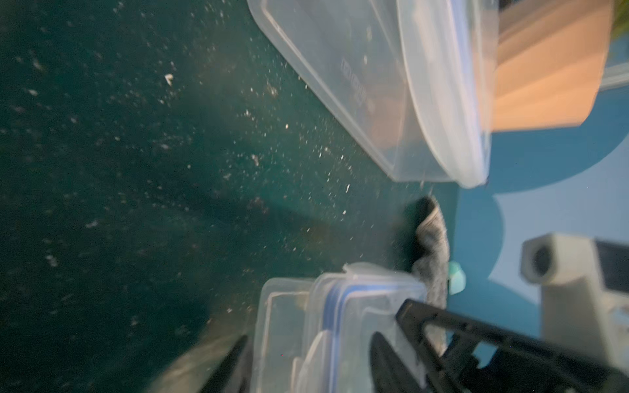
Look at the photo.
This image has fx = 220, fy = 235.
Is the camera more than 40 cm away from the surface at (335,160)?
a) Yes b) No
b
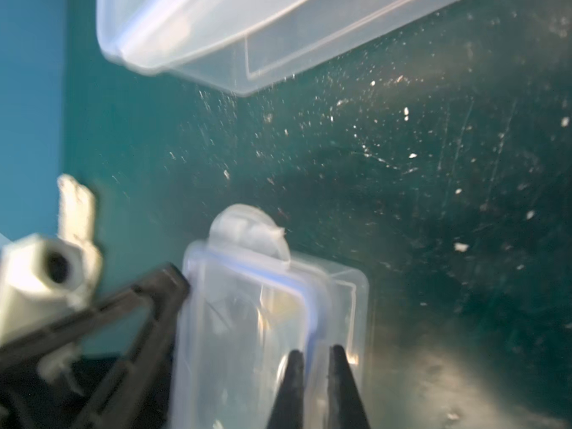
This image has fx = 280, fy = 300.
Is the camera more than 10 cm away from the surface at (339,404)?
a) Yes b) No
b
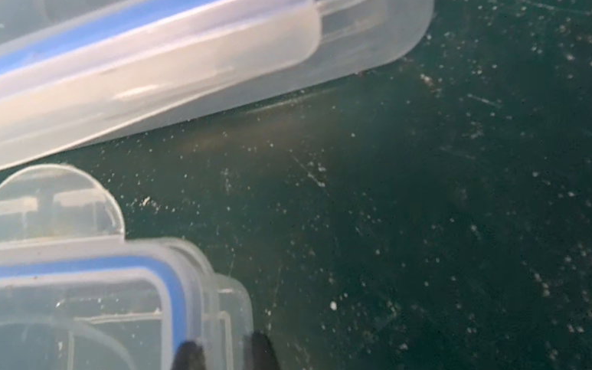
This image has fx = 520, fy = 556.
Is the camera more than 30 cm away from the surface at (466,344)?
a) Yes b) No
b
